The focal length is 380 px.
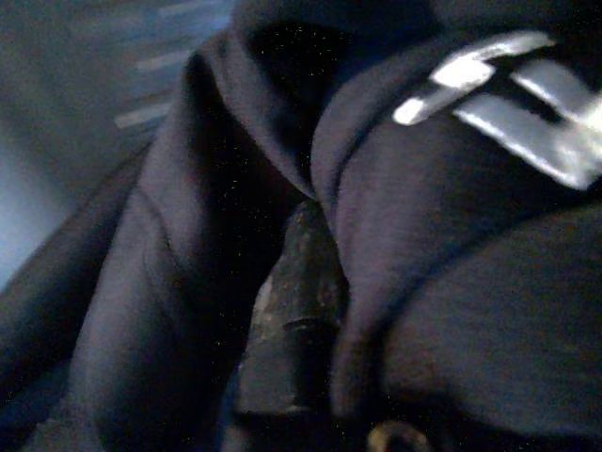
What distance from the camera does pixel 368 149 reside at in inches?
2.46

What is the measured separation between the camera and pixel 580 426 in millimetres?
52

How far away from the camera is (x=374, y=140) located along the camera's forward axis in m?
0.062

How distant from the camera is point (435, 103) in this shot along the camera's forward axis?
0.192 ft

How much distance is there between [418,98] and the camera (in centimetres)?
6.0

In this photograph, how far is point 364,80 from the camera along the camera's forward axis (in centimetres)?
6.7

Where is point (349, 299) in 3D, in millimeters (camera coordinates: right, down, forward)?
(8, 13, 60)

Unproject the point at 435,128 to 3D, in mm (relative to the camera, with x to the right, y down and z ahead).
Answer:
(20, -14, 57)

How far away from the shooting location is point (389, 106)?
62 millimetres

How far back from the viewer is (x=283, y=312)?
0.207 ft

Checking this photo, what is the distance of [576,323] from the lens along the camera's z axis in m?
0.057

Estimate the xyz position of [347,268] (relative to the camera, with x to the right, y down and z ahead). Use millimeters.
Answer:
(7, 7, 59)

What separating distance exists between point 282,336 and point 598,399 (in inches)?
1.70
